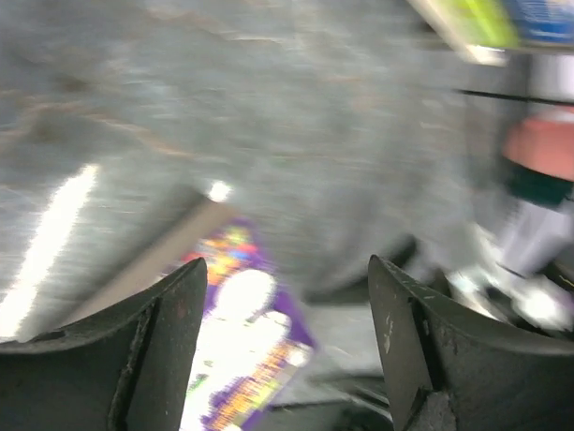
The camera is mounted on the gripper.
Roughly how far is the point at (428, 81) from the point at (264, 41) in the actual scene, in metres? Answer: 0.222
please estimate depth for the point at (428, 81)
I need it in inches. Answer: 15.2
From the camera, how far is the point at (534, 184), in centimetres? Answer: 62.5
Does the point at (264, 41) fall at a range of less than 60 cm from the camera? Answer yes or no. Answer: yes
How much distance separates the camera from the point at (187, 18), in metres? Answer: 0.200
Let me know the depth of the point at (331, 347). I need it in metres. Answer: 0.430
